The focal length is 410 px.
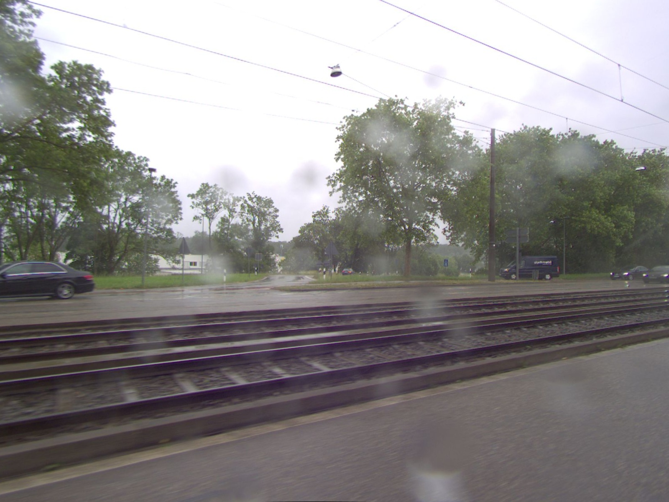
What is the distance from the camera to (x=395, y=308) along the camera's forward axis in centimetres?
1207

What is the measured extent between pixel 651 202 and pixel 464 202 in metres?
32.8

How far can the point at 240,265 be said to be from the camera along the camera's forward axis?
6588cm

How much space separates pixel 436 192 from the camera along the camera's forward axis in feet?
109

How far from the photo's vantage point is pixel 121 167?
150 ft

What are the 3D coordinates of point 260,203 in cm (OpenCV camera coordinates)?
(-1333, -816, 7383)

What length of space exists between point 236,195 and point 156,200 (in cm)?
2214

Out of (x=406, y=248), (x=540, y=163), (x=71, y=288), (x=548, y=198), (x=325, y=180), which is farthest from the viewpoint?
(x=540, y=163)

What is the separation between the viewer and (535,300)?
51.5 ft

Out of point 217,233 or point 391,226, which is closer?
point 391,226

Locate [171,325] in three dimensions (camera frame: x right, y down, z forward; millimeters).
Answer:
(-3428, 1501, 8502)

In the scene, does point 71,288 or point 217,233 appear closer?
point 71,288

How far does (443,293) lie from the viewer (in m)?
17.1

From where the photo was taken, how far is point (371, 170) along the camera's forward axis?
105ft

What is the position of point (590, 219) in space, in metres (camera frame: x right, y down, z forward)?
(27.05, -3.15, 44.66)

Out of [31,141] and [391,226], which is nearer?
[31,141]

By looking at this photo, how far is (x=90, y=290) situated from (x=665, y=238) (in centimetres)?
7399

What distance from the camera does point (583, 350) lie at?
6645 millimetres

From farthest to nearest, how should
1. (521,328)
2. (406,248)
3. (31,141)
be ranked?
(406,248) → (31,141) → (521,328)

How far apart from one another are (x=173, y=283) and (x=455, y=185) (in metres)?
22.5

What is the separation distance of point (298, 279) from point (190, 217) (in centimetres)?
5388

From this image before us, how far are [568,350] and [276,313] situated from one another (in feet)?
21.4

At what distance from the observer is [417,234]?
105 feet
